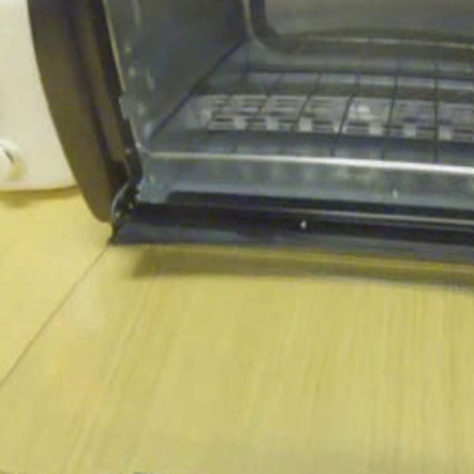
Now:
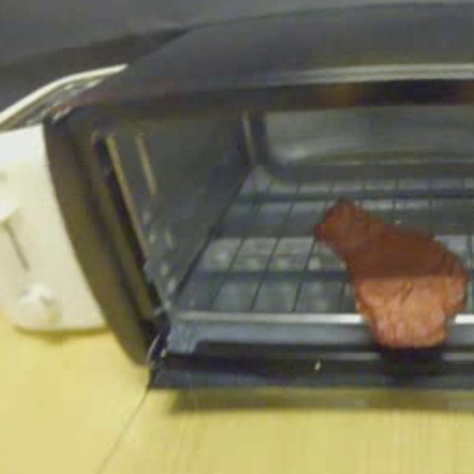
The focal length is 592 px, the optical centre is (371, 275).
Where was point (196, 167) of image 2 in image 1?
[187, 15]
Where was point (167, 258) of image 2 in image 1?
[145, 99]
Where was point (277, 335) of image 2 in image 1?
[260, 187]
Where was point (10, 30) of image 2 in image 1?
out of view
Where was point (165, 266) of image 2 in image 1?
[142, 106]
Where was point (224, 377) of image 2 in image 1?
[195, 233]
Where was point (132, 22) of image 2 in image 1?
out of view
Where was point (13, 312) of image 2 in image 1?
out of view
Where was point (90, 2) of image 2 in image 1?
out of view
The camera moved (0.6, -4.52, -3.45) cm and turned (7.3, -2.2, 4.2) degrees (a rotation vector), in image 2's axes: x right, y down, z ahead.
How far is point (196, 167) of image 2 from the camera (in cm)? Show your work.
Match in image 1: (187, 15)
Lens distortion: too large to triangulate
Depth ≈ 37.0 cm
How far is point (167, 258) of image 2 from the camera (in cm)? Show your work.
Match in image 1: (145, 99)
Lens distortion: too large to triangulate
Depth ≈ 32.6 cm
